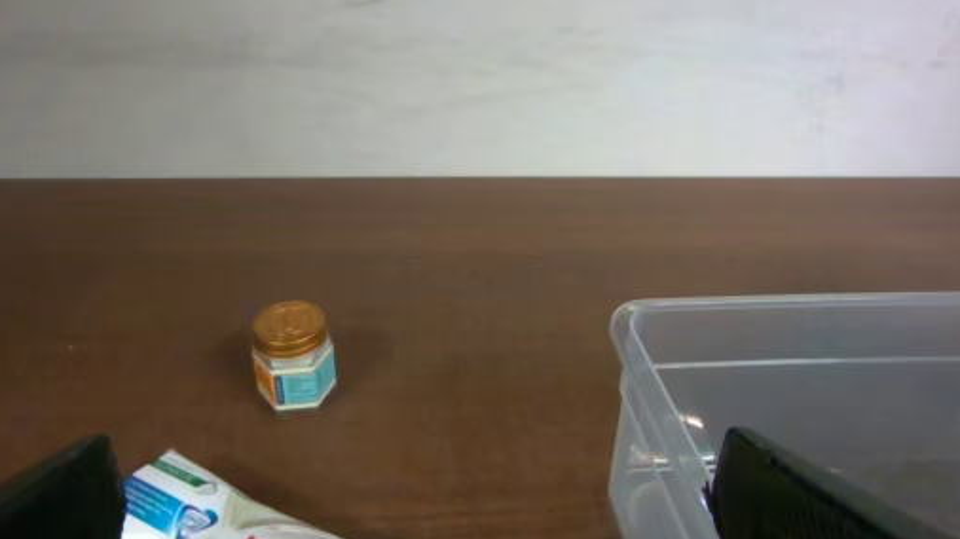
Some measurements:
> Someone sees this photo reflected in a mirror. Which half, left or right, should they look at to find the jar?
Right
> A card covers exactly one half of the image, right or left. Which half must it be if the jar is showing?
Right
